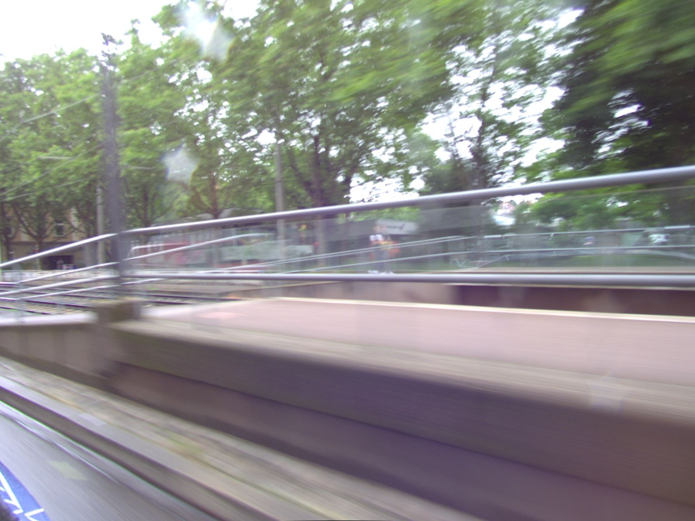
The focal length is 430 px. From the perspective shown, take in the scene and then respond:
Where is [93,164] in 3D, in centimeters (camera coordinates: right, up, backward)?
(-1734, 639, -2935)

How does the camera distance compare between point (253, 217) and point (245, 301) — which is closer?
point (245, 301)

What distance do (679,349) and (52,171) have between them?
1341 inches

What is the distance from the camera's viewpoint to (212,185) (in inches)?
1157

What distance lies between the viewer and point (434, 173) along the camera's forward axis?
84.0 ft

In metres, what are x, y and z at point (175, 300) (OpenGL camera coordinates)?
(-7.33, -1.64, -18.39)

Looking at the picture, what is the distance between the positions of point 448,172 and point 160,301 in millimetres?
16939

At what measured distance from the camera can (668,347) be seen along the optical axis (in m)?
2.75

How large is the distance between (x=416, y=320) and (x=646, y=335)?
1.84 metres

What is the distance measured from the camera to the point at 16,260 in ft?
197

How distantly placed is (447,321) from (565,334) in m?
1.09

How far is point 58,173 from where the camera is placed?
91.7 ft

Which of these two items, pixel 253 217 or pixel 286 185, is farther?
pixel 253 217

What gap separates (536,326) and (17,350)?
6635 millimetres

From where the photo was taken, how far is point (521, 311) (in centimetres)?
1091

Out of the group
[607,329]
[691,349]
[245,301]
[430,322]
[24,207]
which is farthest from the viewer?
[24,207]

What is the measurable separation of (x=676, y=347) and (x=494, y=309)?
8.74 m

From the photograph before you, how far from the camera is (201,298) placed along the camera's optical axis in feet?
11.7

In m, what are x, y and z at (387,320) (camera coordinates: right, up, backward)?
(0.41, -0.59, -4.44)

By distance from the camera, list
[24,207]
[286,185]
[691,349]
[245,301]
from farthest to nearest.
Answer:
[24,207], [286,185], [245,301], [691,349]

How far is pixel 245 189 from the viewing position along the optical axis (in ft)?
122

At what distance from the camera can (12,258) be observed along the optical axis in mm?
60042
